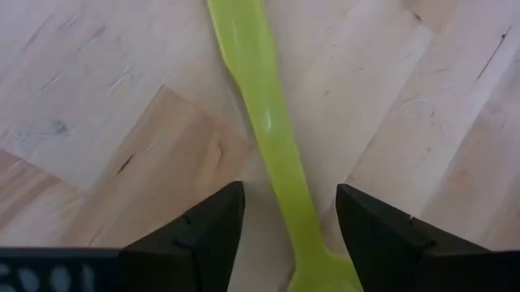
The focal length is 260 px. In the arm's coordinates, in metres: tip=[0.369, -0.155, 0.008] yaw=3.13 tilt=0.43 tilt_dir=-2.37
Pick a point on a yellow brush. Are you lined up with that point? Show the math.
Yellow brush: at (268, 122)
Where the gripper would land: (284, 191)
Gap right in the picture ≈ -0.007 m
Gap up in the picture ≈ 0.029 m
Picture right, in the arm's axes = (cos(yaw), sin(yaw)) = (cos(3.13), sin(3.13)) = (-1.000, 0.012)
Picture up, in the arm's axes = (-sin(yaw), cos(yaw)) = (-0.012, -1.000)
Move = gap right * picture right + gap up * picture up = -0.007 * (-1.000, 0.012) + 0.029 * (-0.012, -1.000) = (0.007, -0.029) m
New position = tip + move = (0.369, -0.155) + (0.007, -0.029) = (0.376, -0.184) m
Distance to move = sqrt(0.007^2 + (-0.029)^2) = 0.030 m
Lined up (within 0.02 m)? 0.030 >= 0.02, so no
